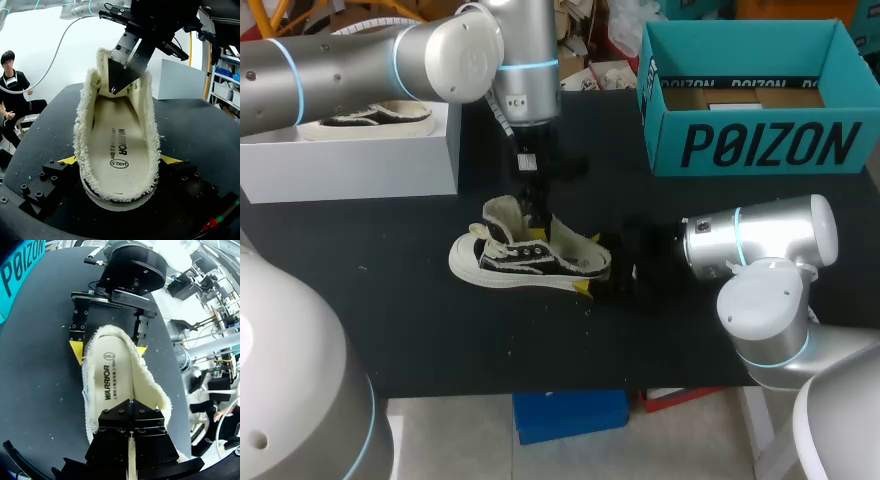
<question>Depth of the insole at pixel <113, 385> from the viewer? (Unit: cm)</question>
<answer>Roughly 14.8 cm from the viewpoint.</answer>
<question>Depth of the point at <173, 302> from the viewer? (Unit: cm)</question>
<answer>Roughly 170.3 cm from the viewpoint.</answer>
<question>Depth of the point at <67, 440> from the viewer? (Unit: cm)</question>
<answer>Roughly 12.6 cm from the viewpoint.</answer>
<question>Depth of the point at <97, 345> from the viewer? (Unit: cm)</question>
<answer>Roughly 15.4 cm from the viewpoint.</answer>
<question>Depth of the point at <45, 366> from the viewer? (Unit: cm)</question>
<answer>Roughly 14.4 cm from the viewpoint.</answer>
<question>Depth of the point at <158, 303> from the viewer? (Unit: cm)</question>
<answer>Roughly 147.4 cm from the viewpoint.</answer>
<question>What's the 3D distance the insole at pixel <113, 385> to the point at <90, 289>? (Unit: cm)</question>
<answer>Around 21.6 cm, point to point.</answer>
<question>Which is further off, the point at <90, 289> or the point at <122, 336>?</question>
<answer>The farther one is the point at <90, 289>.</answer>
